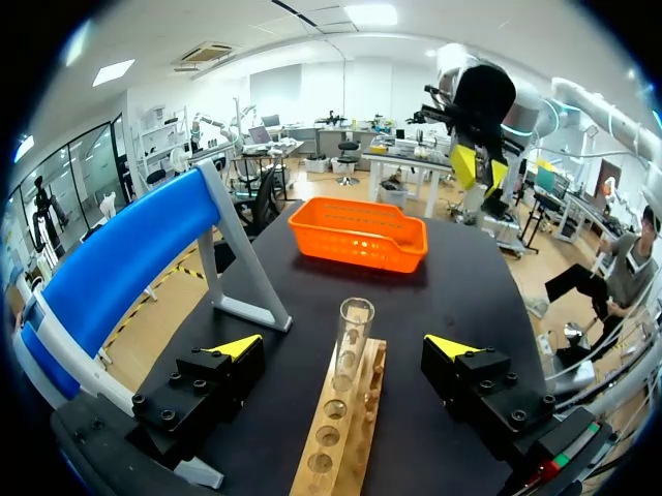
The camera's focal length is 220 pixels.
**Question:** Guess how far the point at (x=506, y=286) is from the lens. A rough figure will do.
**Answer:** The depth is 42cm.

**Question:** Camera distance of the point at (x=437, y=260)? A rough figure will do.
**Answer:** It's about 50cm away.

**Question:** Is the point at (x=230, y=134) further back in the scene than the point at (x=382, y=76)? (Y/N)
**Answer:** N.

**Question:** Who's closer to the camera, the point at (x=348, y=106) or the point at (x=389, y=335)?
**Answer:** The point at (x=389, y=335) is in front.

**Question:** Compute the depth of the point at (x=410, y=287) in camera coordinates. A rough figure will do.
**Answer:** I'd say 43cm.

